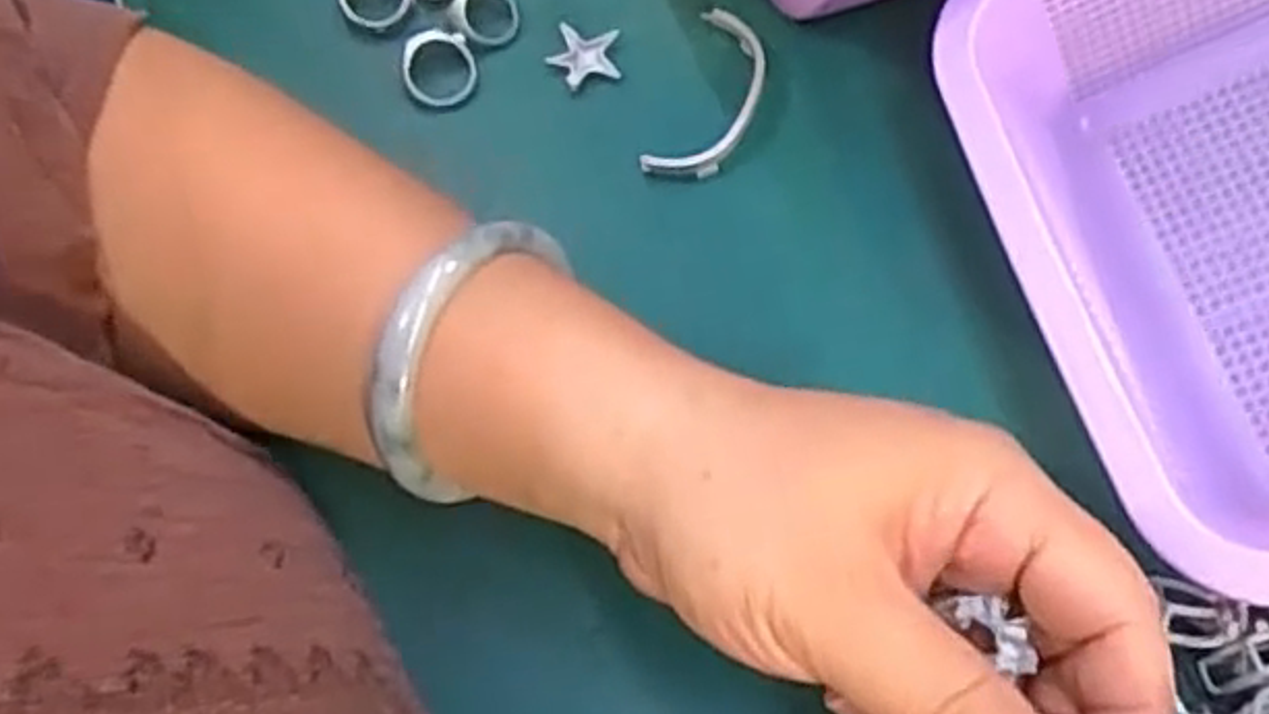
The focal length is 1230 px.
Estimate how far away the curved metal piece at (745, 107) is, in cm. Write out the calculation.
Opposite edges: (746, 19), (675, 182)
True size ≈ 5.7 cm
Apparent size = √((746 - 675)² + (182 - 19)²) = 178 px
Distance from the camera = focal length · true size / apparent size = 1230 · 5.7 / 178 = 39.4 cm
